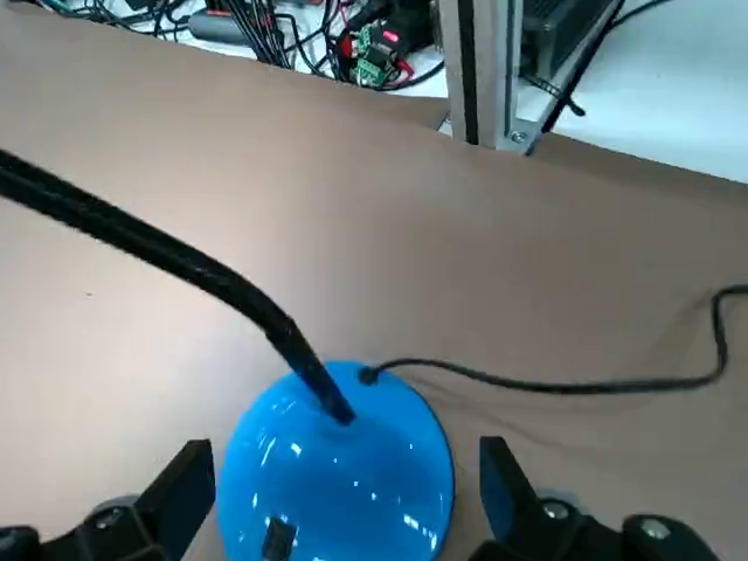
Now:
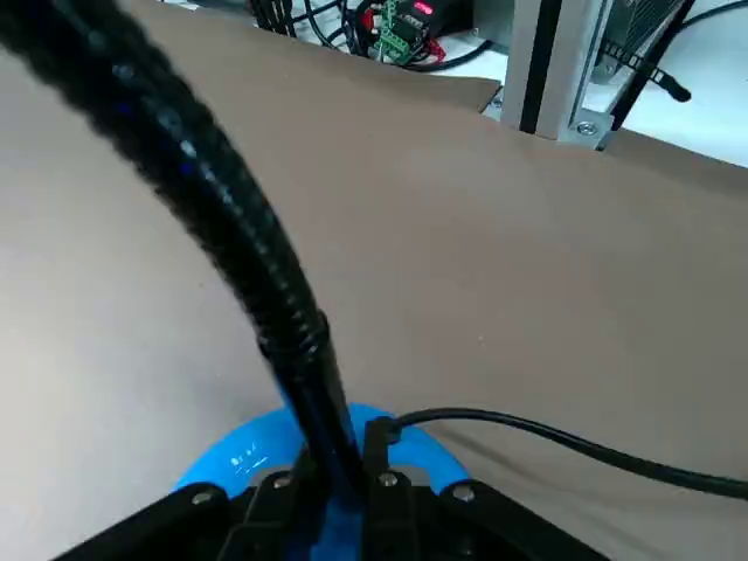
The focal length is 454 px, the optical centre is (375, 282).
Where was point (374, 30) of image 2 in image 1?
[354, 54]
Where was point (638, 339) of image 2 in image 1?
[545, 301]
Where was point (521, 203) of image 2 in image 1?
[466, 203]
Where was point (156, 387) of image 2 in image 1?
[210, 360]
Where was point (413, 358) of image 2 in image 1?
[385, 327]
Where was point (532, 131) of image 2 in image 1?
[476, 142]
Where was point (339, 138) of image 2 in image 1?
[327, 159]
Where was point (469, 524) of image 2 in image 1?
on the gripper
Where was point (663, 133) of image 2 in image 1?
[585, 132]
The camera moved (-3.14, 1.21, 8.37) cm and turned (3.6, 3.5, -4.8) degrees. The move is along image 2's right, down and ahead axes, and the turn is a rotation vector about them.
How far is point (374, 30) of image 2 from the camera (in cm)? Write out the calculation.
Match in image 1: (354, 54)
Lens distortion: small
With the camera's turn undone = (354, 54) rotated by (-3.6, -3.5, 4.8) degrees = (345, 86)
Shift in y = 86 − 30 = 56 px
Pixels from centre = 86 − 282 = -196 px
Depth = (focal length × move down − pixels from centre × move ahead) / shift = (454 × 1.21 − (-196) × 8.37) / 56 = (549.34 − (-1640.52)) / 56 = 2189.86 / 56 = 39.1 cm
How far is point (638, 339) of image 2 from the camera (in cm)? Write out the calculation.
Match in image 1: (545, 301)
Lens distortion: small
With the camera's turn undone = (545, 301) rotated by (-3.6, -3.5, 4.8) degrees = (512, 342)
Shift in x = 512 − 638 = -126 px
Pixels from centre = 512 − 375 = 137 px
Depth = (focal length × move right − pixels from centre × move ahead) / shift = (454 × (-3.14) − 137 × 8.37) / (-126) = (-1425.56 − 1146.69) / (-126) = -2572.25 / (-126) = 20.4 cm
